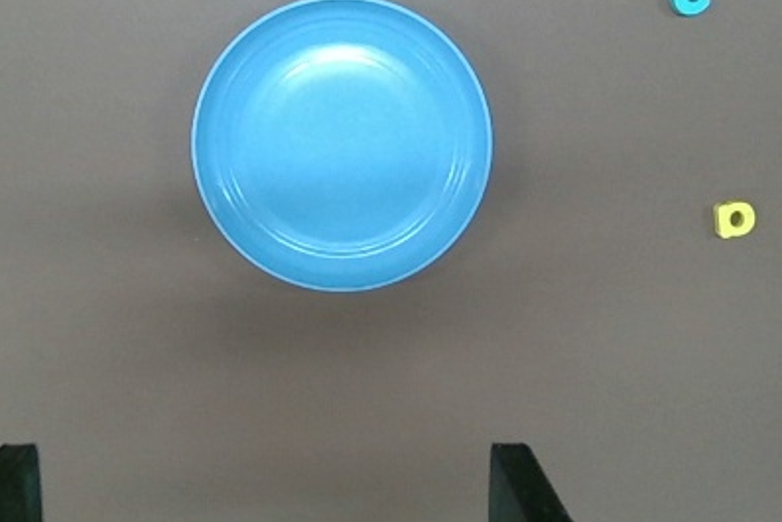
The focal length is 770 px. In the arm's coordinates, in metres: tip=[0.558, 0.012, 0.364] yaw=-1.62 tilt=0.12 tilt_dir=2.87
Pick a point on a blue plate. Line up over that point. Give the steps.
Blue plate: at (341, 134)
Spot straight below the gripper: (314, 153)
Error right in the image ≈ 0.018 m
Error up in the image ≈ 0.013 m
Image right, in the arm's axes = (cos(yaw), sin(yaw)) = (cos(-1.62), sin(-1.62)) = (-0.049, -0.999)
Image up, in the arm's axes = (-sin(yaw), cos(yaw)) = (0.999, -0.049)
Move = error right * image right + error up * image up = 0.018 * (-0.049, -0.999) + 0.013 * (0.999, -0.049) = (0.012, -0.019) m
Goal = tip + move = (0.558, 0.012) + (0.012, -0.019) = (0.570, -0.007) m
Distance to move = sqrt(0.012^2 + (-0.019)^2) = 0.022 m
Already lined up (within 0.02 m)? 0.022 >= 0.02, so no
